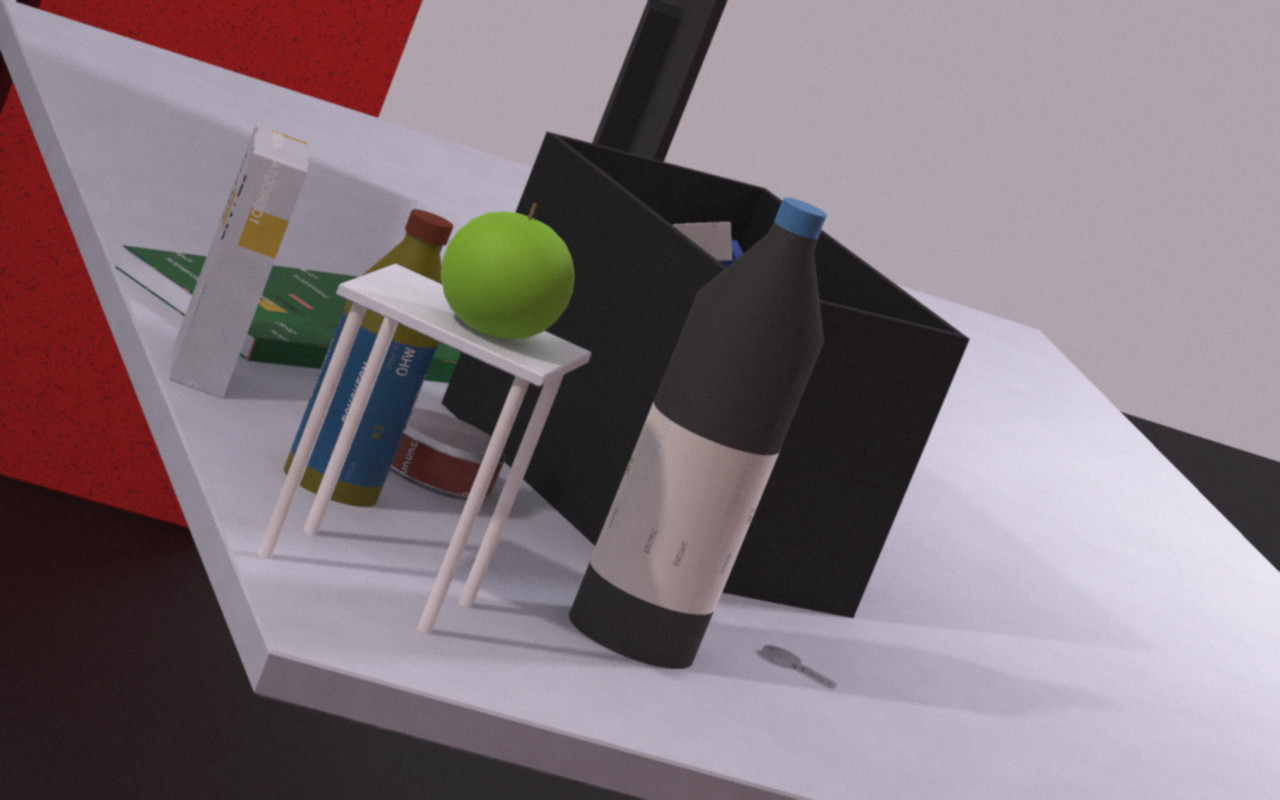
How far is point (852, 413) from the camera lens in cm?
314.1

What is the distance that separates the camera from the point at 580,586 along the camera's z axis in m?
2.958

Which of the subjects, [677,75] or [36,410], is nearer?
[677,75]

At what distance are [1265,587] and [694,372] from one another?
3.383ft

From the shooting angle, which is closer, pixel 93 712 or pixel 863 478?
pixel 863 478

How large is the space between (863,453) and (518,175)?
3.651 ft

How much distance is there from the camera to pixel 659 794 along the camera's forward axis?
2.766 metres

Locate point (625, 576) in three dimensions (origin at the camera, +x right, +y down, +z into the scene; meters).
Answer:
(-0.009, 0.114, 2.918)

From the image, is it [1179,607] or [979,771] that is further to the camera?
[1179,607]

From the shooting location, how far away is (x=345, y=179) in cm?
392.3

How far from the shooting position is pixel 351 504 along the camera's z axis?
3.013 m

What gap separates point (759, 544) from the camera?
3.149 meters

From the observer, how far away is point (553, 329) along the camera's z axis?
10.616 feet

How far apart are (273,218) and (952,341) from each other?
481 millimetres

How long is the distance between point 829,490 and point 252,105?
107.6 cm

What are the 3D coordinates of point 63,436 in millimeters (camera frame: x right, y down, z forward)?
(-704, 45, 5508)

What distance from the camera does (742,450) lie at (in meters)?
2.894
